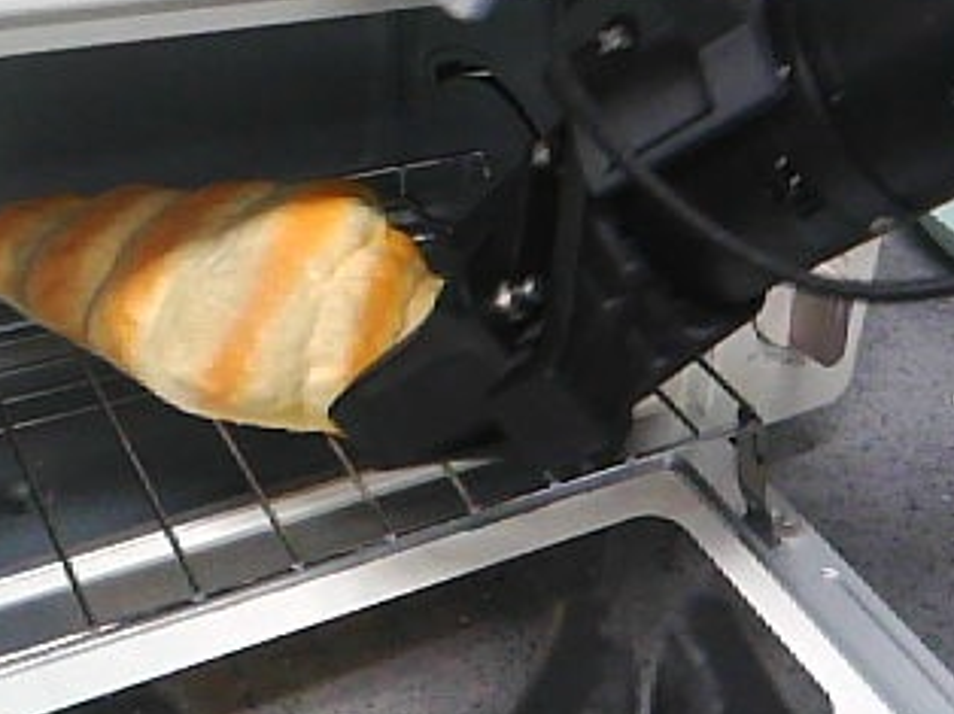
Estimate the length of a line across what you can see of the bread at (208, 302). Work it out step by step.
Real size ≈ 6.0 cm
Edge pixels: (208, 186), (208, 417)
Size in the image = 417 - 186 = 231 px
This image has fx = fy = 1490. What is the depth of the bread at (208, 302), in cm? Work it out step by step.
Distance from the camera = focal length × real size / size in the image = 1490 × 6.0 / 231 = 38.7 cm
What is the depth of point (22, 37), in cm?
29.9
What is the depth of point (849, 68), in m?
0.285
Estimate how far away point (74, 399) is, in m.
0.469
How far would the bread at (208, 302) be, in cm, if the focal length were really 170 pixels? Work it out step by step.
Distance from the camera = focal length × real size / size in the image = 170 × 6.0 / 231 = 4.4 cm
